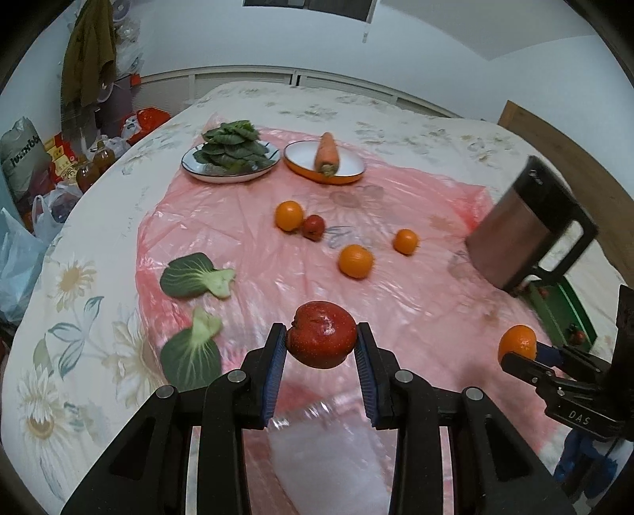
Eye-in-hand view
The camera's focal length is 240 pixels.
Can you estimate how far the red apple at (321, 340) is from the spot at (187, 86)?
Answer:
82.9 inches
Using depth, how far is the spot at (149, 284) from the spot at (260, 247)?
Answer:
5.5 inches
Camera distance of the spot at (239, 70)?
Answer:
51.0 inches
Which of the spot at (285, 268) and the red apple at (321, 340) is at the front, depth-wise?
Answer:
the red apple at (321, 340)
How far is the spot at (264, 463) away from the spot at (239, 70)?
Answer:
81.2 inches
